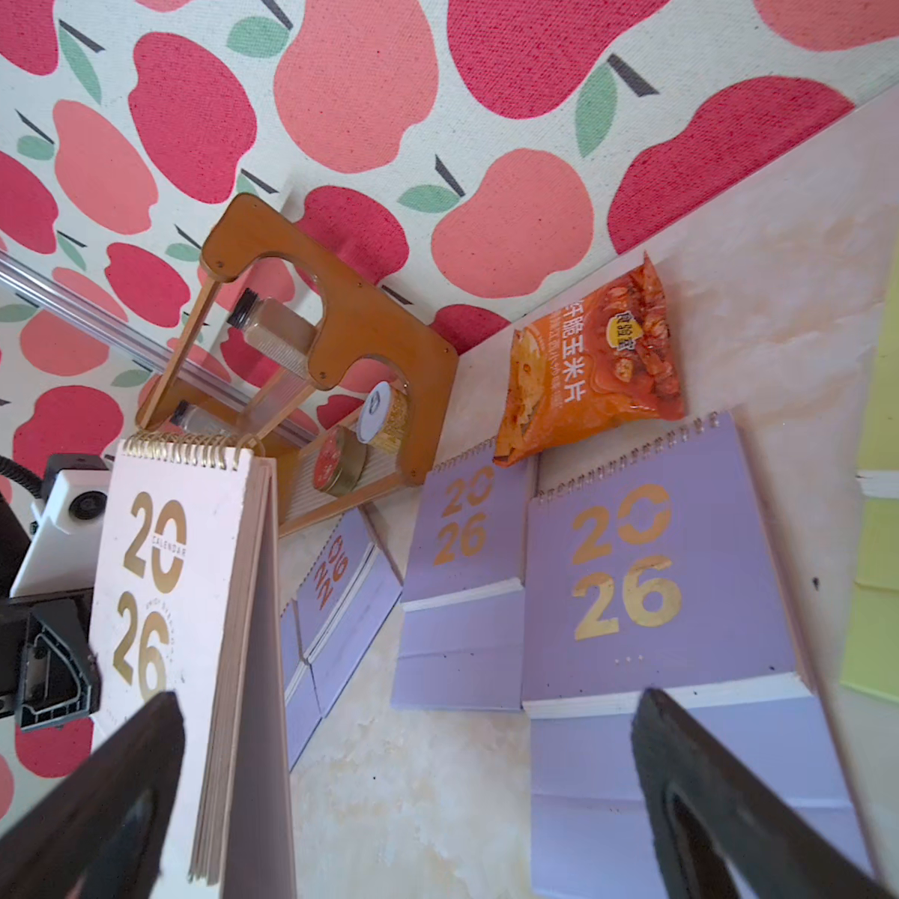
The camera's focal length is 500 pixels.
Query: Which side of the frame, right or left, would you cut away to lose the orange snack packet at pixel <592, 365> while keeping the peach calendar?
Options: left | right
Result: right
Query: Which side edge, right or left, could the peach calendar reach with the shorter sideways trip?
Options: left | right
Result: left
Query: If the two objects were slid sideways until they lined up along the camera's line of sight, which would block the other from view, the orange snack packet at pixel <592, 365> or the peach calendar?
Options: the peach calendar | the orange snack packet
Result: the peach calendar
Query: If the gripper moved sideways into the orange snack packet at pixel <592, 365>, which side of the gripper, left or right, would trail behind the contact, as the camera sees it?
Options: left | right
Result: left
Query: Suppose both were swapped for identical balls at the same spots. Which ball would appear tinier, the orange snack packet at pixel <592, 365> or the peach calendar?
Options: the orange snack packet | the peach calendar
Result: the orange snack packet
